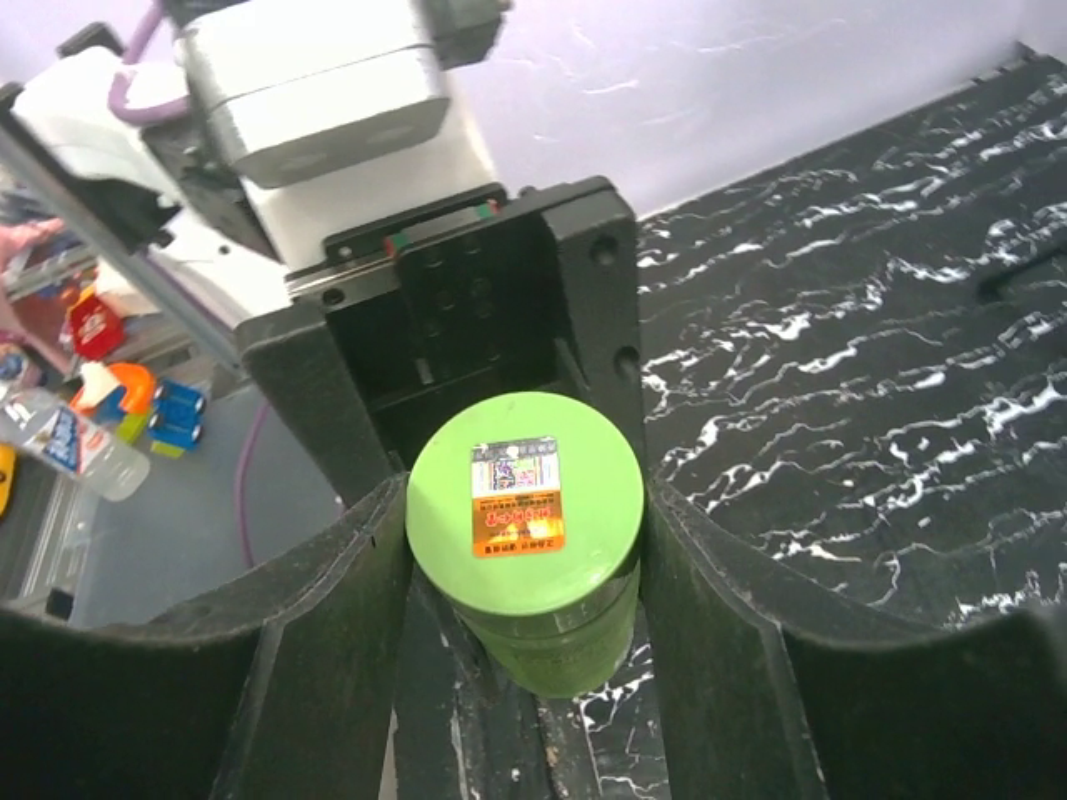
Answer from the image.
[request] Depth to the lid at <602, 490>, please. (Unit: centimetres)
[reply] Its depth is about 13 cm.
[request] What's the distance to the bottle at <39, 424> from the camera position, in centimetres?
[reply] The camera is 70 cm from the bottle at <39, 424>.
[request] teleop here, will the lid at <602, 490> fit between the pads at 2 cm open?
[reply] nope
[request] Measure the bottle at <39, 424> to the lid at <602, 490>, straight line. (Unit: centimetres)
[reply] Straight line: 80 cm.
